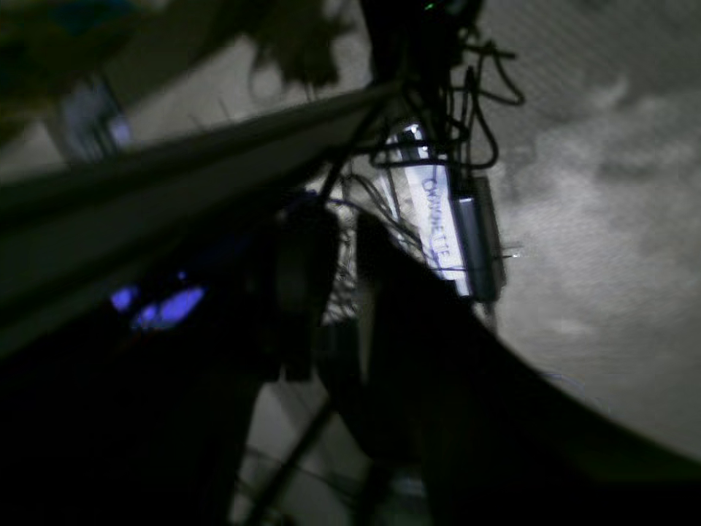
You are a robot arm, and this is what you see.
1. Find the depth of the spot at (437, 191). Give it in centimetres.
Roughly 62.0 cm.
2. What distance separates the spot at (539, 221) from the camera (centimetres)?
Estimated at 61.6 cm.
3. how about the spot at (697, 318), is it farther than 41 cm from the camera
yep
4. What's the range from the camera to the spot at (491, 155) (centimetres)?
I'd say 60.4 cm.
